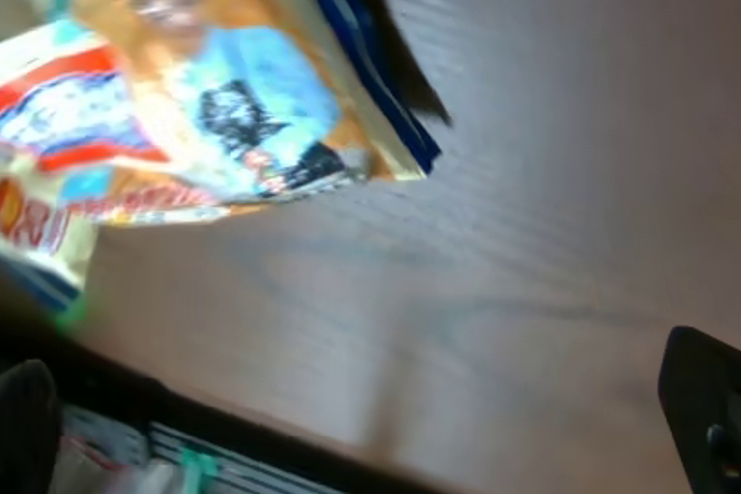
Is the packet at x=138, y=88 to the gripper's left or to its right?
left

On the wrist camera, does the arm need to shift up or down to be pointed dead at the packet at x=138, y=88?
up

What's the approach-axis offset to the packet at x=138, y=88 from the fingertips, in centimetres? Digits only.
10.2

